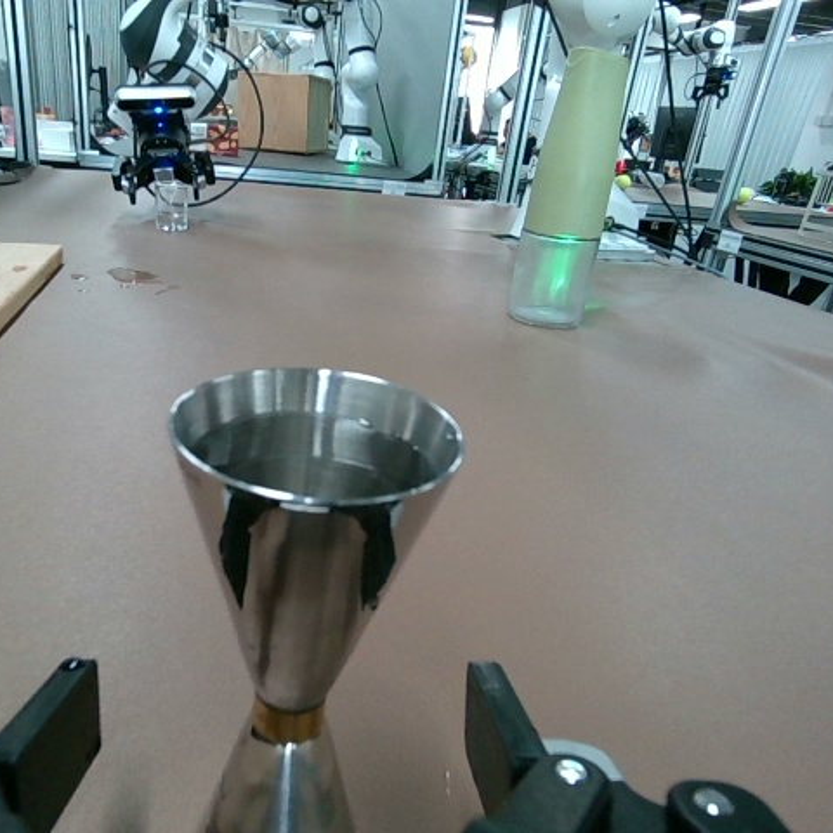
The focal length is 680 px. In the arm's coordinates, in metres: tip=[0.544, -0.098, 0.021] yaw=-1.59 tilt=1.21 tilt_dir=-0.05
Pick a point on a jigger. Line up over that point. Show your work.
Jigger: at (318, 469)
Going straight down, the gripper lands at: (280, 772)
Offset right in the picture ≈ 0.005 m
Offset up in the picture ≈ -0.014 m (measured parallel to the ground, though from here the point appears above the landing spot)
Picture right, in the arm's axes = (cos(yaw), sin(yaw)) = (cos(-1.59), sin(-1.59)) = (-0.019, -1.000)
Picture up, in the arm's axes = (-sin(yaw), cos(yaw)) = (1.000, -0.019)
Move = offset right × picture right + offset up × picture up = 0.005 × (-0.019, -1.000) + (-0.014) × (1.000, -0.019) = (-0.014, -0.005) m
Target = tip + move = (0.544, -0.098) + (-0.014, -0.005) = (0.530, -0.103) m
Distance to move = √((-0.014)² + (-0.005)²) = 0.015 m
Lined up before moving (within 0.02 m)? 0.015 < 0.02, so yes
